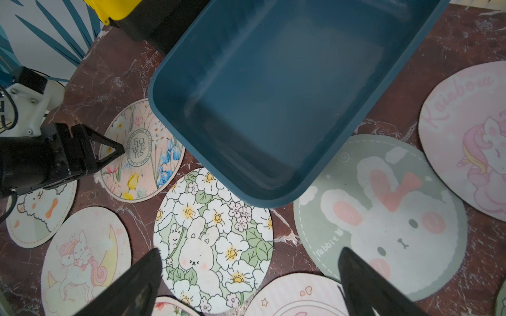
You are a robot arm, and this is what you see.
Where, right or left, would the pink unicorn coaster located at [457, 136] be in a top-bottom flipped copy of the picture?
right

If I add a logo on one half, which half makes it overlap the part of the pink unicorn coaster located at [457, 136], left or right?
right

